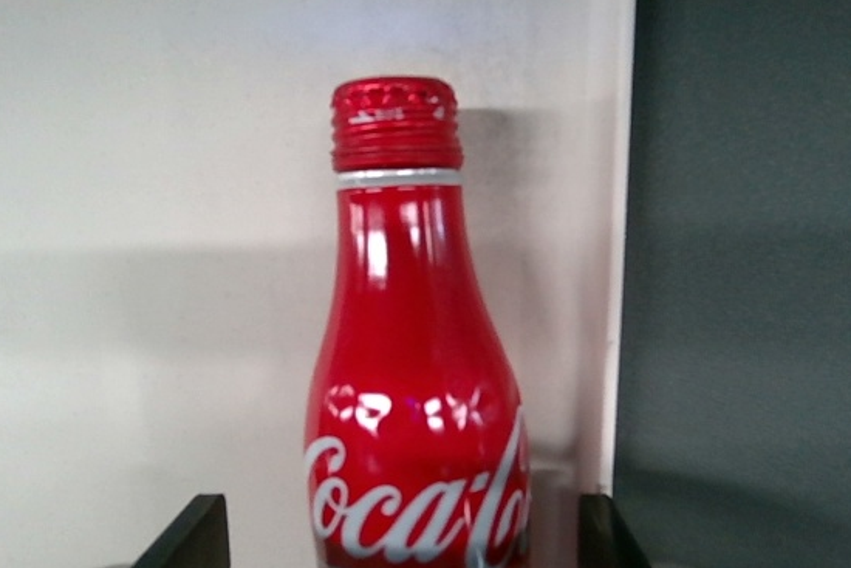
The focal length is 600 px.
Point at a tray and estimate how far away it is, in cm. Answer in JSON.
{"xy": [119, 161], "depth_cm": 18.1}
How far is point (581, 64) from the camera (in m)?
0.15
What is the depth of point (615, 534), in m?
0.12
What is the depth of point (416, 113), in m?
0.12
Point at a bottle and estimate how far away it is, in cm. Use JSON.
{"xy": [415, 440], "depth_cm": 12.2}
